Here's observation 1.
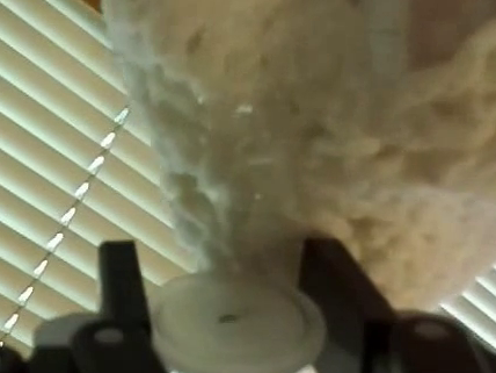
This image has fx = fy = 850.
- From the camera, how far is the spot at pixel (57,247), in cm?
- ~54.2 cm.
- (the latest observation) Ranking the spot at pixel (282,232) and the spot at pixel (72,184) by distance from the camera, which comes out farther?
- The spot at pixel (72,184).
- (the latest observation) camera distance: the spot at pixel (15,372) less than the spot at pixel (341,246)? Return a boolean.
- True
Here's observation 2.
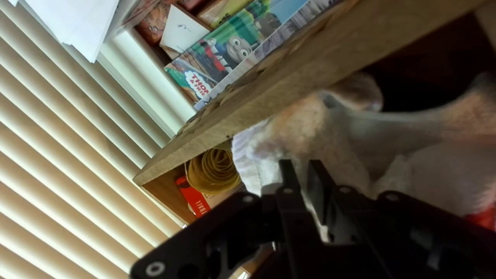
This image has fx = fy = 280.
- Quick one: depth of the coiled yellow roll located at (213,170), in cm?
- ~30.1 cm.
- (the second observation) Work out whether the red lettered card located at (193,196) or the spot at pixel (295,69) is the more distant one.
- The red lettered card located at (193,196).
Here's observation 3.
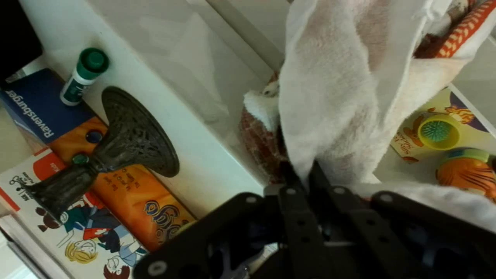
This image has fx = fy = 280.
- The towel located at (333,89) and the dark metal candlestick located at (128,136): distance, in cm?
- ~16.5 cm.
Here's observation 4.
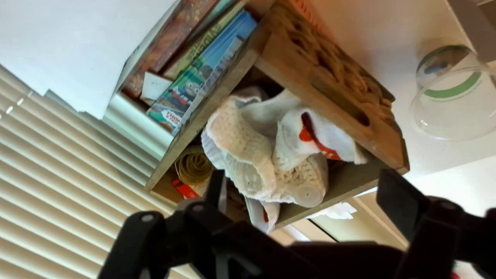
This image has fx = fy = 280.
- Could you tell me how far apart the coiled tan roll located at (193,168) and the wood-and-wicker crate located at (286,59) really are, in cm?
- ~27.3 cm.
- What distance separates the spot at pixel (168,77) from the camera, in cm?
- ~43.2 cm.
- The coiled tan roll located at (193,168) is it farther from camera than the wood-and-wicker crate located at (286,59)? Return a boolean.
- True
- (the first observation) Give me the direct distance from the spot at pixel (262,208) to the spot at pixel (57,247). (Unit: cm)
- ~39.7 cm.
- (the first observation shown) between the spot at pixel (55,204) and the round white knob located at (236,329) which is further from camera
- The spot at pixel (55,204).
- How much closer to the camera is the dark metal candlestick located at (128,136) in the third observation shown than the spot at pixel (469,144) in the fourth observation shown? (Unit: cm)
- 22.3 cm.
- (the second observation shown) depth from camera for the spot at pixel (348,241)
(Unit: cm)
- ~10.5 cm.
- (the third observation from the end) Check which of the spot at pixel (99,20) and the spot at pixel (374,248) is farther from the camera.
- The spot at pixel (99,20).
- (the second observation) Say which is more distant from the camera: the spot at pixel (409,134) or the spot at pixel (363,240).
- The spot at pixel (409,134).
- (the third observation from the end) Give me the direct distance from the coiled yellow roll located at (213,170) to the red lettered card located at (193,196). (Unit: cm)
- ~3.5 cm.
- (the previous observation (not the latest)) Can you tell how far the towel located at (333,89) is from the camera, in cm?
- ~13.4 cm.
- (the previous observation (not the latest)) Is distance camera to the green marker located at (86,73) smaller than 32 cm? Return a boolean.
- True
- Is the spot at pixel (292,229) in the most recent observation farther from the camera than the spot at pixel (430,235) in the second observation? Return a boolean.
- True
